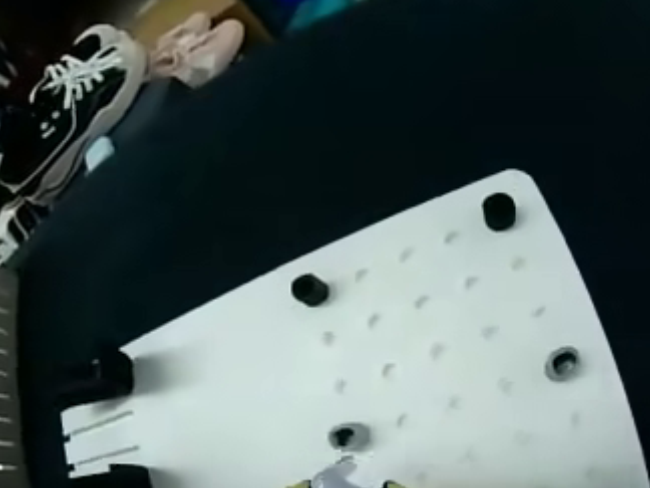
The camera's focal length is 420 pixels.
please estimate depth for the small dark socket located at [348, 436]
Answer: About 14 cm.
Can you tell how far the spot at [538, 462] is from the camera?
Answer: About 12 cm from the camera.
Note to self: check how much farther the spot at [273, 284] is from the camera than the spot at [496, 354].
Answer: Around 5 cm deeper.
